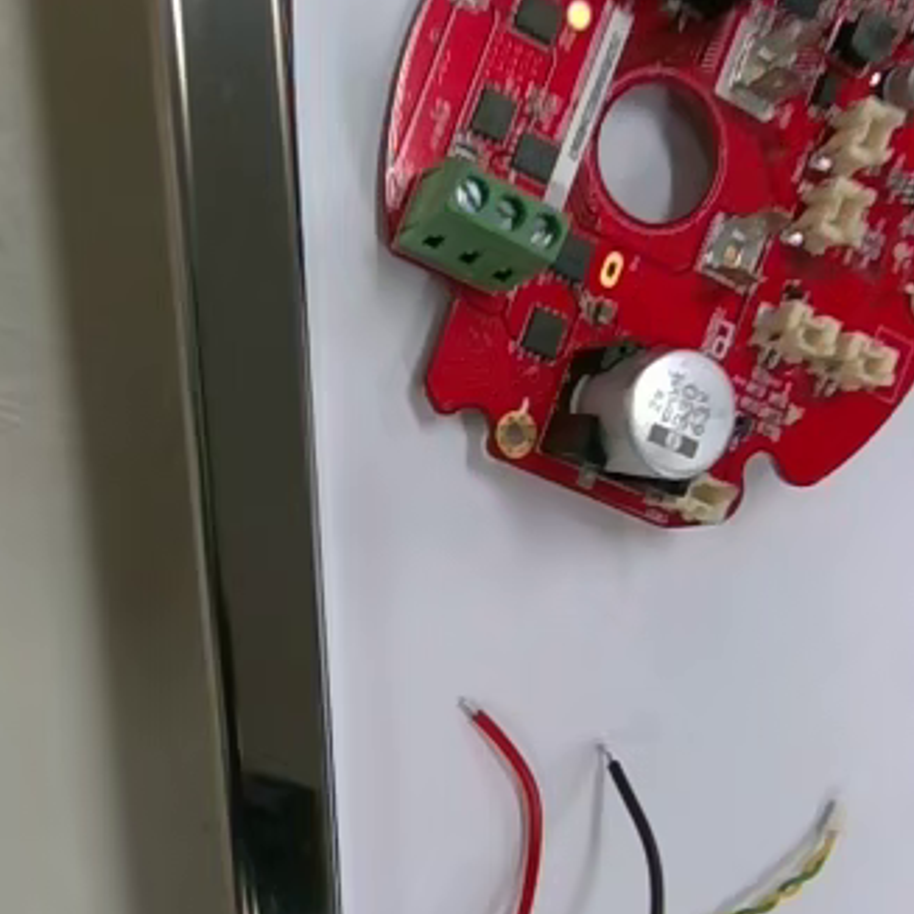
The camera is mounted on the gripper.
The silver cylinder @ (x=680, y=412) is approximately 17mm in width.
The range from the camera to the silver cylinder @ (x=680, y=412) is 129mm.
The distance between the lens and the circuit board is 132mm.
